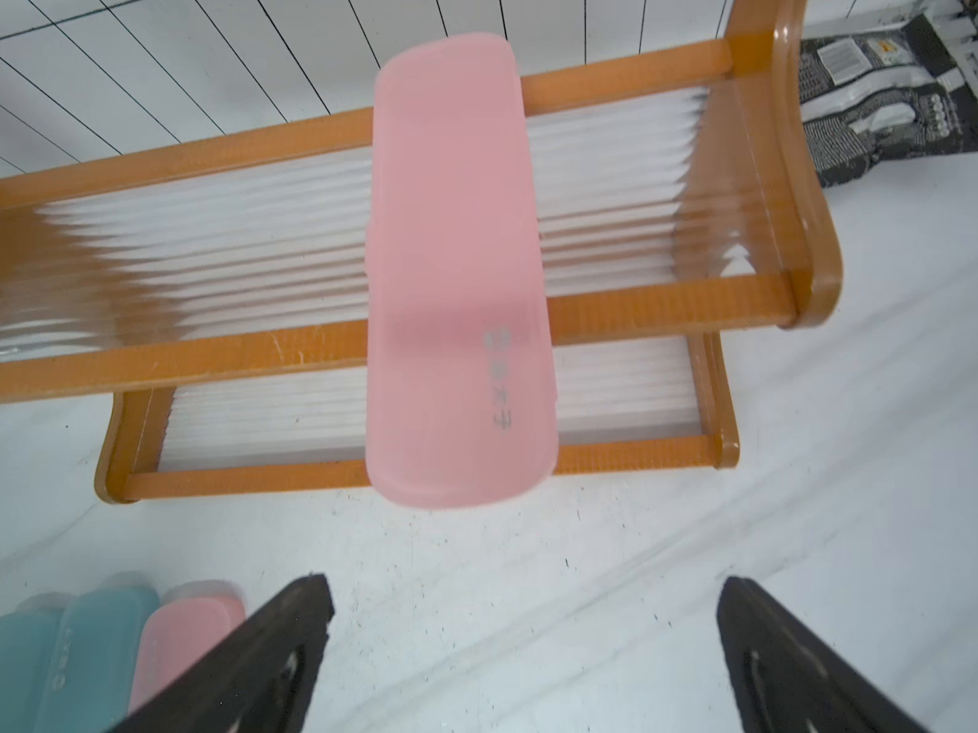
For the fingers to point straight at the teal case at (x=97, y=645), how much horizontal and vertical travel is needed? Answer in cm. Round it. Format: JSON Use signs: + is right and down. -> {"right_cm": -32, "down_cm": 23}
